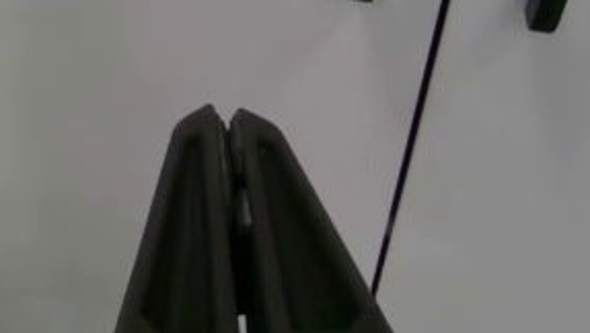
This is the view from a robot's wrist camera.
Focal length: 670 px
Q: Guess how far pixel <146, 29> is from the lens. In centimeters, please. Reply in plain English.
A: The z-distance from the camera to pixel <146, 29> is 38.8 cm.
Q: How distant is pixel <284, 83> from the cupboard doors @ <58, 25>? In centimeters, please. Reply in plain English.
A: Measured in 3D, the distance from the cupboard doors @ <58, 25> to pixel <284, 83> is 14.5 cm.
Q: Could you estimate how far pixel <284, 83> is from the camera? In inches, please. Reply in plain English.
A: From where the picture was taken, pixel <284, 83> is about 15.7 in away.
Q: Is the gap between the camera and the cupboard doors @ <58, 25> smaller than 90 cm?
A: Yes.
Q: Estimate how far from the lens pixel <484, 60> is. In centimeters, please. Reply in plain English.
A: The depth of pixel <484, 60> is 37.7 cm.
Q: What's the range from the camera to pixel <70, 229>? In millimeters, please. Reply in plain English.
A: The distance between the lens and pixel <70, 229> is 512 mm.
